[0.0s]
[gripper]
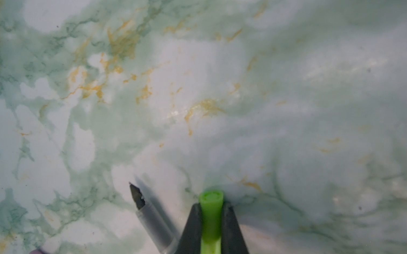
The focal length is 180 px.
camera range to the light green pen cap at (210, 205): 4 in.
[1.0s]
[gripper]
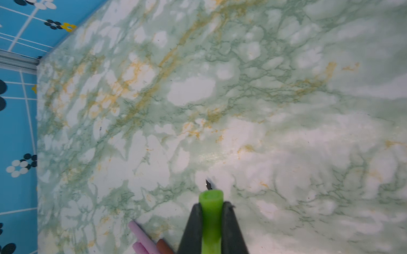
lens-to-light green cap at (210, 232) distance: 4 in.
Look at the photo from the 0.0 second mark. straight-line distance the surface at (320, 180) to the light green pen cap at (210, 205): 2 in.
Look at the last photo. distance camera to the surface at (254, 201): 8 in.
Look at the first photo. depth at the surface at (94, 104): 5 in.
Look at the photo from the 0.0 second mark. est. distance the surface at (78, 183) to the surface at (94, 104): 3 in.
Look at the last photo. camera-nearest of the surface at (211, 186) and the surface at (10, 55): The surface at (211, 186).
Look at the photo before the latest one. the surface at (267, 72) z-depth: 3 in.
